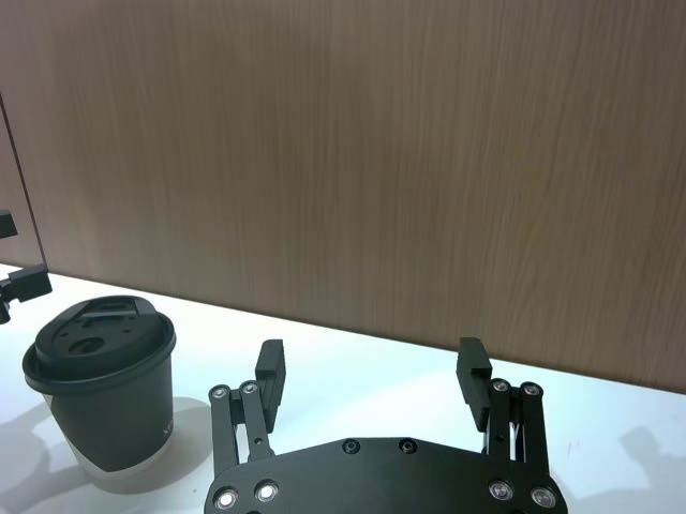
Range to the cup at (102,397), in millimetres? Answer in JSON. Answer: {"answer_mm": 247}
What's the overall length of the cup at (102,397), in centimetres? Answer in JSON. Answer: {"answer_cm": 12.0}
